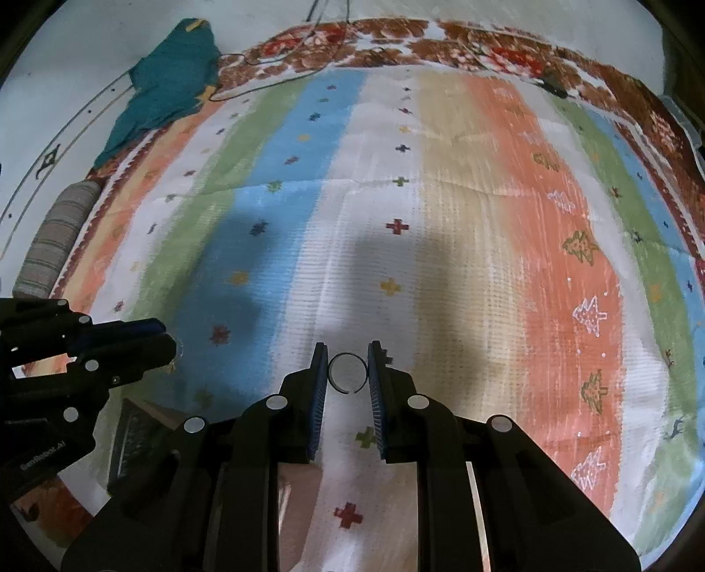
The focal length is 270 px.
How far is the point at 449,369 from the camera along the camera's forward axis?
17.6 cm

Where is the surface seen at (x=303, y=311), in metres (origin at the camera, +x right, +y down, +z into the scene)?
(-0.039, 0.019, 0.215)

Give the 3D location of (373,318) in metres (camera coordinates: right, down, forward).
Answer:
(0.016, 0.023, 0.201)

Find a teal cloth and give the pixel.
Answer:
[172,84]

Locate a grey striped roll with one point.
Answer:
[57,236]

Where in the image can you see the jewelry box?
(141,430)

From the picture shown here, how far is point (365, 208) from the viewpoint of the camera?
0.25 meters

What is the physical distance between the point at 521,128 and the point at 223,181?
43.9 centimetres

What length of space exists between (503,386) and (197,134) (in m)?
0.62

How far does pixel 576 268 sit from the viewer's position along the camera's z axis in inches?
7.47

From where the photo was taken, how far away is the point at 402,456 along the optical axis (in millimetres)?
67

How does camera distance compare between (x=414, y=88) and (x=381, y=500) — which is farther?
(x=414, y=88)

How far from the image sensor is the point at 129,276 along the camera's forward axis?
27.0cm

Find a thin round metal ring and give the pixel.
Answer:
(347, 372)

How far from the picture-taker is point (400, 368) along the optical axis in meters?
0.18

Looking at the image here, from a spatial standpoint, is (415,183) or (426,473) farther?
(415,183)

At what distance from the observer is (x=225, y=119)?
0.43 meters

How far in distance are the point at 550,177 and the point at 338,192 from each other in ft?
0.84

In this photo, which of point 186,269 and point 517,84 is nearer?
point 186,269

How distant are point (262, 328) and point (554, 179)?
1.170ft

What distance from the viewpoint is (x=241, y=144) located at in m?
0.36
